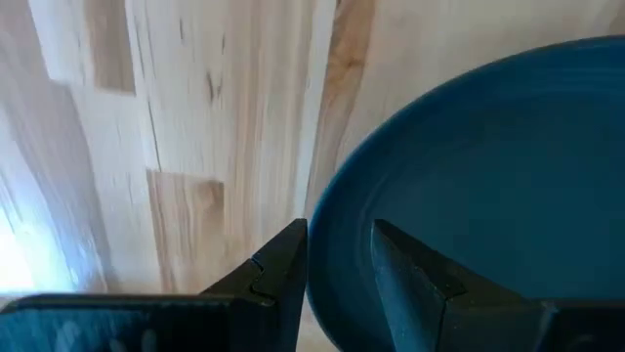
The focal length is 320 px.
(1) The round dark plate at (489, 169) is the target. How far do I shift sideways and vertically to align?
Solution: Right 6.7 cm; up 1.2 cm.
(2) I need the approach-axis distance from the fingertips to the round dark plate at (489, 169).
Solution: Roughly 3.6 cm.
